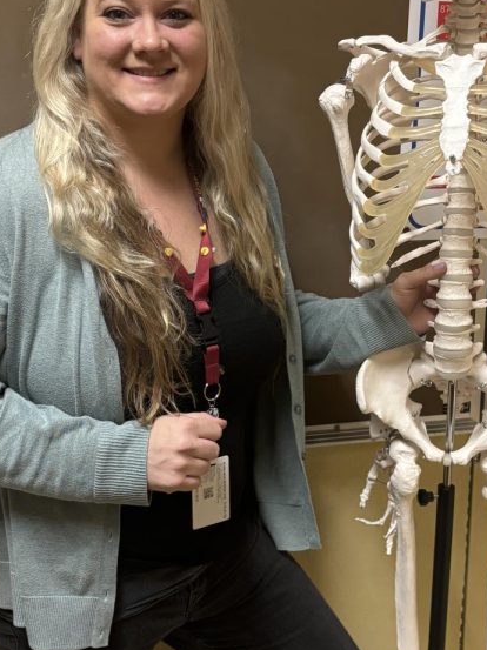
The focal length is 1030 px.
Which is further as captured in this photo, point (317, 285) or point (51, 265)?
point (317, 285)

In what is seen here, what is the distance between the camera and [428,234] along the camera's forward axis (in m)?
1.86

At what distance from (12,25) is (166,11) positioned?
13.8 inches

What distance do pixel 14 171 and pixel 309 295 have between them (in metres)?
0.60

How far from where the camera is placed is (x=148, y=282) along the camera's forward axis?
1.37m

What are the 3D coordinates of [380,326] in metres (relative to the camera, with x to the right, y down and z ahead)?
(0.21, 0.00, 1.58)

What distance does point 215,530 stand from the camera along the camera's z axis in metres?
1.54

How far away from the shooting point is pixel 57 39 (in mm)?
1387

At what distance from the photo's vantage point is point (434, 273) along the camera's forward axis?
153cm

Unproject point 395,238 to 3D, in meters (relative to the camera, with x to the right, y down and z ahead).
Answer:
(0.21, -0.12, 1.43)

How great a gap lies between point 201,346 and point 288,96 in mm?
538

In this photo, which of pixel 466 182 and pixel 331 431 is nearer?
pixel 466 182

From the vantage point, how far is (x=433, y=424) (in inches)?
77.5

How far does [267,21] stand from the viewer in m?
1.70

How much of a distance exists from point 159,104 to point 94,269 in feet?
0.78

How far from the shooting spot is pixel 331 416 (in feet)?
6.21

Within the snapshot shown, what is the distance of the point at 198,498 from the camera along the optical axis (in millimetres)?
1464

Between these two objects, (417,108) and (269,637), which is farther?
(269,637)

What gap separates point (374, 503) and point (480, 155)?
87 cm

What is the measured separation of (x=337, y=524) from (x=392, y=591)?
210 mm

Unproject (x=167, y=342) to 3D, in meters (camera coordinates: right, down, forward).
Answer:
(-0.10, 0.02, 1.40)
